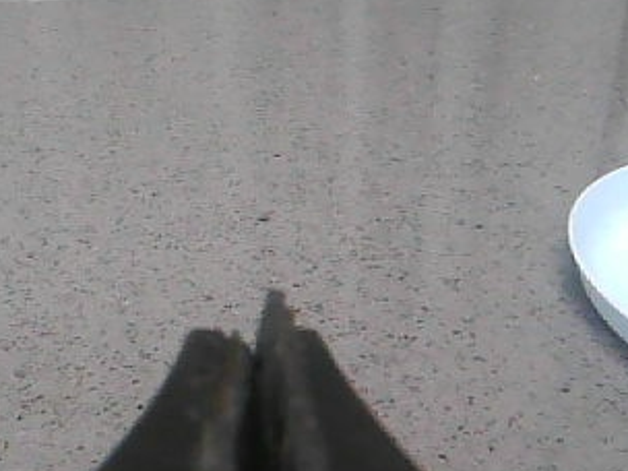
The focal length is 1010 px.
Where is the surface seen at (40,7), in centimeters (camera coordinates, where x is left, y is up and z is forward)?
(19.9, 16.6, 71.9)

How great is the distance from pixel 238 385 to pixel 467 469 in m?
0.24

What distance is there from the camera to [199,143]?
1.747ft

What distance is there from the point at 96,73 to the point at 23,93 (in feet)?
0.16

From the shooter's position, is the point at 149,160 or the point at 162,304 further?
the point at 149,160

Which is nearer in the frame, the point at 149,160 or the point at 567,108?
the point at 149,160

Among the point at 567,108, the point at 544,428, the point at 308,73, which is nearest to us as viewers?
the point at 544,428

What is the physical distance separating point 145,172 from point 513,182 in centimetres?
18.2

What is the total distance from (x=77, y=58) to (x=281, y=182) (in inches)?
8.23

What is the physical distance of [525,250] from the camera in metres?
0.45

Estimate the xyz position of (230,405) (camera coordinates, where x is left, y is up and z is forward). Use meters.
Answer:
(0.008, -0.017, 0.100)

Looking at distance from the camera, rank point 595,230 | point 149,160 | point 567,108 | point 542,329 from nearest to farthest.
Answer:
1. point 542,329
2. point 595,230
3. point 149,160
4. point 567,108

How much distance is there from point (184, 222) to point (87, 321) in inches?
3.30

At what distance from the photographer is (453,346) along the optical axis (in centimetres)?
39.0

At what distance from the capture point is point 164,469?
8.6cm

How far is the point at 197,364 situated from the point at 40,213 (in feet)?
1.23

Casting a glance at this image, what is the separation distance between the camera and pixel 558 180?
1.655 feet

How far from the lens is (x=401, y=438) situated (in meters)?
0.35

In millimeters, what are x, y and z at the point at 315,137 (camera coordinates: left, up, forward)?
(-1, 53, 542)

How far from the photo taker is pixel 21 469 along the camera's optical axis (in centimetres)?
32.9

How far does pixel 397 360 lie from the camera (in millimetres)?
382

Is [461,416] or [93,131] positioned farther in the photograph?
[93,131]

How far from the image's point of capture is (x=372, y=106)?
0.58 m
